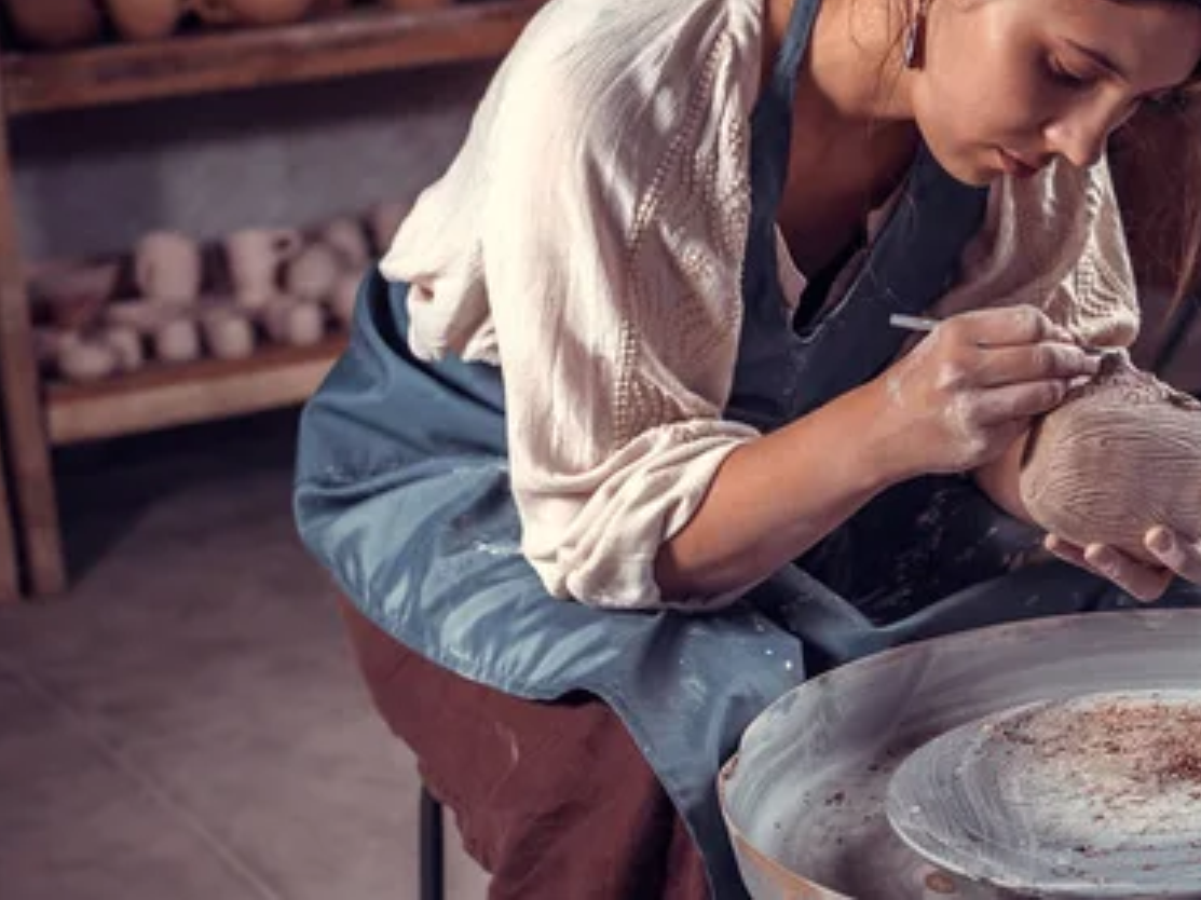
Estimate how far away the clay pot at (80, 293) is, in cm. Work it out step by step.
Edge pixels: (27, 291), (118, 291)
Actual span ≈ 14.1 cm
Span in pixels = 118 − 27 = 91 px
Focal length ≈ 2600 px
Depth = focal length × actual span / span in pixels = 2600 × 14.1 / 91 = 402.9 cm
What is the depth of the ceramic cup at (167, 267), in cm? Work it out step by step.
Edge pixels: (167, 230), (167, 304)
Actual span ≈ 11.7 cm
Span in pixels = 304 − 230 = 74 px
Depth = focal length × actual span / span in pixels = 2600 × 11.7 / 74 = 411.1 cm
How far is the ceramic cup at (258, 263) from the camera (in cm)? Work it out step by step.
Edge pixels: (255, 227), (255, 309)
Actual span ≈ 13.0 cm
Span in pixels = 309 − 227 = 82 px
Depth = focal length × actual span / span in pixels = 2600 × 13.0 / 82 = 412.2 cm
